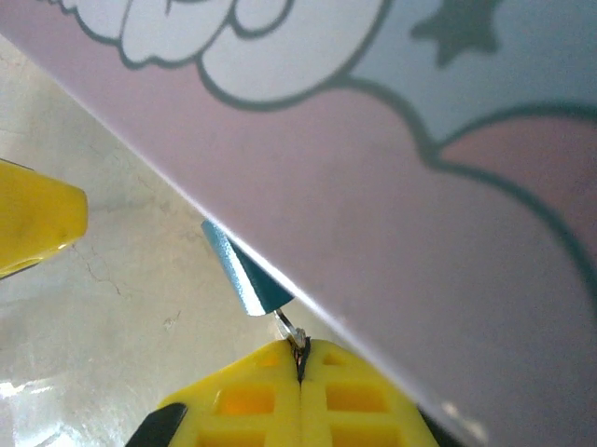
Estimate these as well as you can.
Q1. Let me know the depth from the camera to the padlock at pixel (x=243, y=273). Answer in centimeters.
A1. 8.4 centimetres

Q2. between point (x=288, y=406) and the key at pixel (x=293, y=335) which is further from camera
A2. The key at pixel (x=293, y=335)

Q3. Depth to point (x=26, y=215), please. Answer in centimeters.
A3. 11.1 centimetres

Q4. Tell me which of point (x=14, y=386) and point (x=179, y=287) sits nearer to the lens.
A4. Point (x=179, y=287)

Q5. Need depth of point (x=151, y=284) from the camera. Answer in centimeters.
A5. 15.6 centimetres

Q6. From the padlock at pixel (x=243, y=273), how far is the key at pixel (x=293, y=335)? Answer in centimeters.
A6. 1.9 centimetres

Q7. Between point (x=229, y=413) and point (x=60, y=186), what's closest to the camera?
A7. Point (x=229, y=413)

